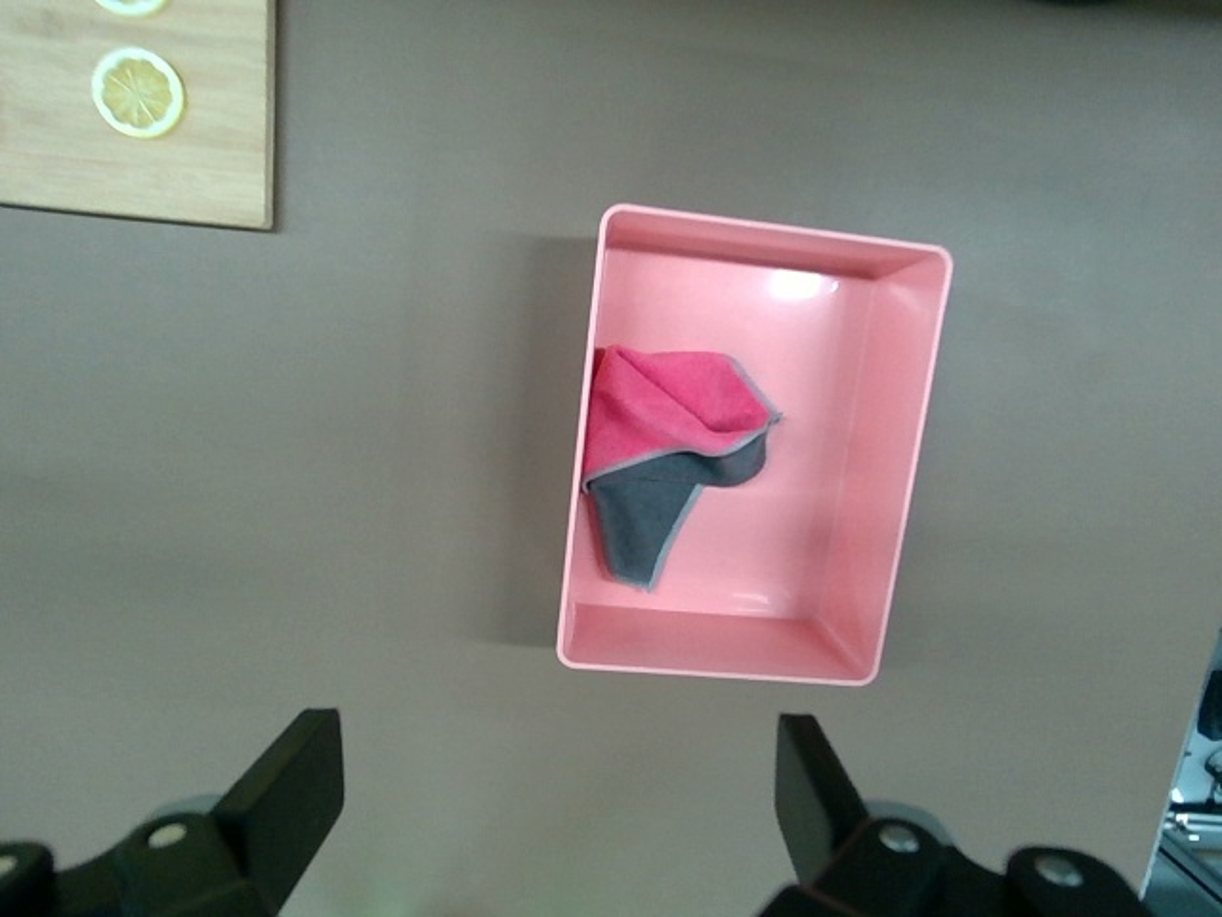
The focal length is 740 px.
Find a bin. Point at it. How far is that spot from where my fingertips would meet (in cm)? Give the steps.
Where the fingertips would meet: pixel (567, 730), depth ≈ 16.4 cm
Bin: pixel (839, 497), depth ≈ 62.6 cm
Forward = object depth - fingertip depth = 62.6 - 16.4 = 46.2 cm
Right of the fingertips ≈ 20.0 cm
Down from the fingertips ≈ -2.9 cm
Distance = √(forward² + right² + down²) = √(46.2² + 20.0² + (-2.9)²) = 50.4 cm
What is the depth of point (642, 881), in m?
0.681
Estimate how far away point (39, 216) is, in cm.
53.6
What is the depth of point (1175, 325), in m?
0.622
